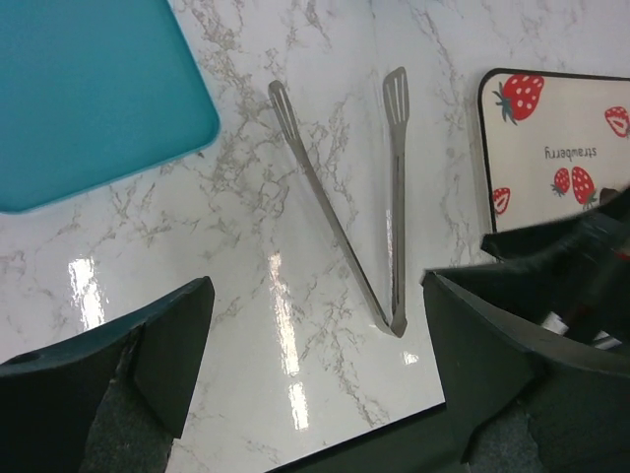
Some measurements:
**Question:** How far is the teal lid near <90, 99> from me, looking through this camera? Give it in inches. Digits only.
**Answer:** 12.0

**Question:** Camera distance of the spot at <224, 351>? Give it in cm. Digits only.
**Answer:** 34.3

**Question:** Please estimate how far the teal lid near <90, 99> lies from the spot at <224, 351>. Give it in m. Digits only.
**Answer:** 0.238

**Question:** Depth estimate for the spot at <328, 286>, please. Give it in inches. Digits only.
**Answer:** 15.1

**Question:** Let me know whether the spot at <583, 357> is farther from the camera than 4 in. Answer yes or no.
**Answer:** No.

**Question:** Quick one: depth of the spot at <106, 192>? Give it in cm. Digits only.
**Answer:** 31.0

